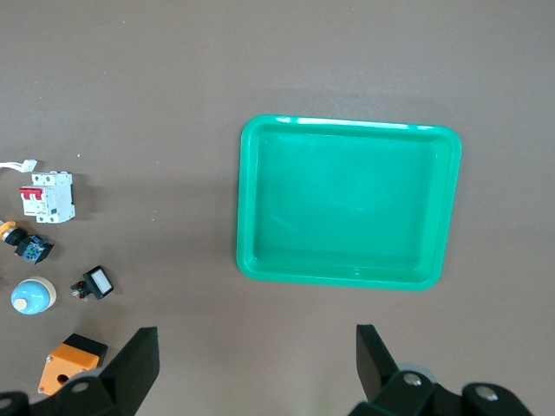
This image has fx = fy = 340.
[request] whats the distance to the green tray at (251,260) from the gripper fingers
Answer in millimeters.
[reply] 399 millimetres.
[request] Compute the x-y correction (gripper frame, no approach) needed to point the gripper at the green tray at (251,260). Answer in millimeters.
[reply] 32 millimetres left, 71 millimetres down.
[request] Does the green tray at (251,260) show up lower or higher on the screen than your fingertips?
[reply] Higher.
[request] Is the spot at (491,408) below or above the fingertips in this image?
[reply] Below.
